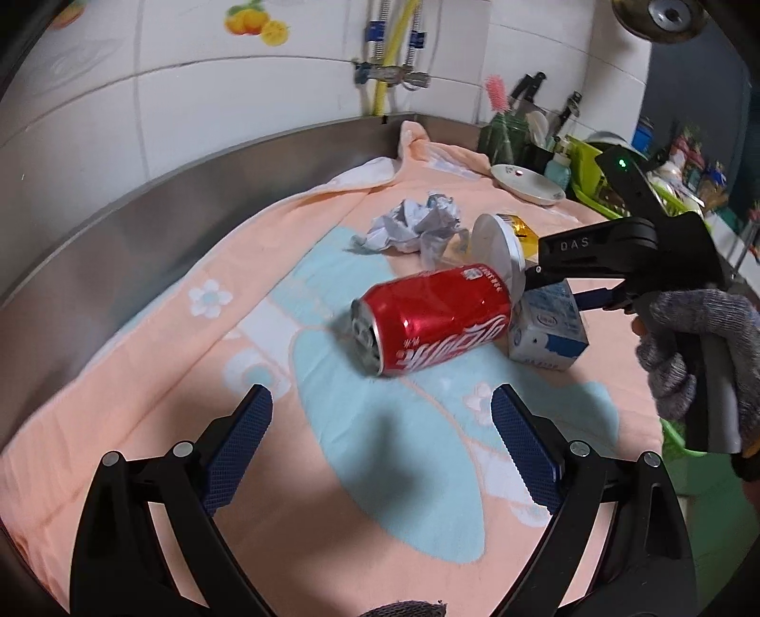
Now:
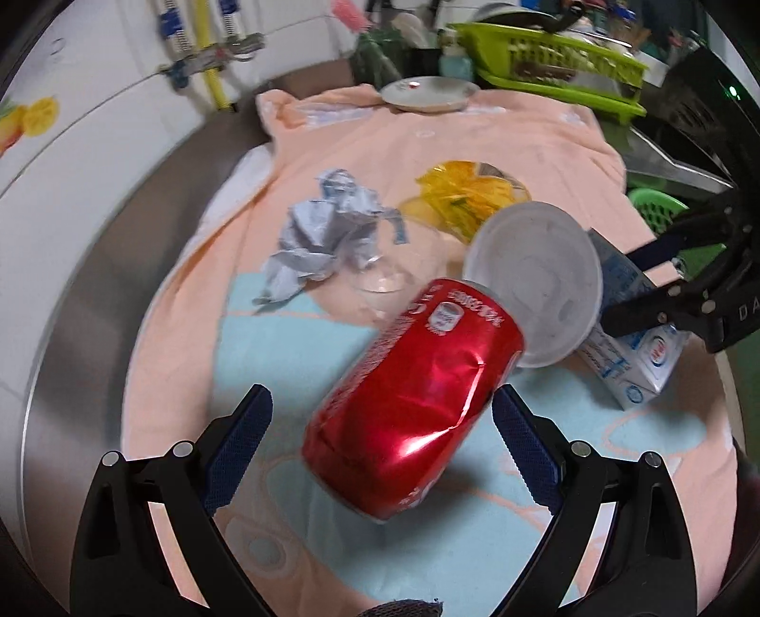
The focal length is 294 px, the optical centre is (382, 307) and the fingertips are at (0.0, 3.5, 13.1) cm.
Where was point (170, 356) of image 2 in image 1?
[270, 239]
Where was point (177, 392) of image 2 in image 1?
[262, 260]
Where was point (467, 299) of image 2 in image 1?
[488, 272]
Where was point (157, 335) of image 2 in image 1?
[268, 222]
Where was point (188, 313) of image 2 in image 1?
[295, 224]
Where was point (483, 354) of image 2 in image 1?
[484, 298]
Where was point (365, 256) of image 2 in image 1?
[435, 250]
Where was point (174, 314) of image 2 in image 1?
[285, 219]
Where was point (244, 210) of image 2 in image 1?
[363, 190]
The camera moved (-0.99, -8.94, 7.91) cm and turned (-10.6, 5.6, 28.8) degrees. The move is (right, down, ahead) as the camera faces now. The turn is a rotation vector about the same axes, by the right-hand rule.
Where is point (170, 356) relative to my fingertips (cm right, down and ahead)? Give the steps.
Same point in image 1: (270, 239)
Lens distortion: too large to triangulate
Depth by eye ≈ 18.9 cm
Right of the camera ≈ -17.1 cm
Down from the camera ≈ 3.9 cm
From the fingertips = (right, down, depth) - fingertips = (-17.1, 3.9, 18.9) - (0.0, 3.5, 13.1) = (-17.1, 0.4, 5.8) cm
Between the fingers? no
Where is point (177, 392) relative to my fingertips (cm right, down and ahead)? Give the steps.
Same point in image 1: (262, 260)
Lens distortion: too large to triangulate
Depth by eye ≈ 17.5 cm
Right of the camera ≈ -15.5 cm
Down from the camera ≈ 6.4 cm
From the fingertips = (right, down, depth) - fingertips = (-15.5, 6.4, 17.5) - (0.0, 3.5, 13.1) = (-15.5, 2.9, 4.4) cm
Between the fingers? no
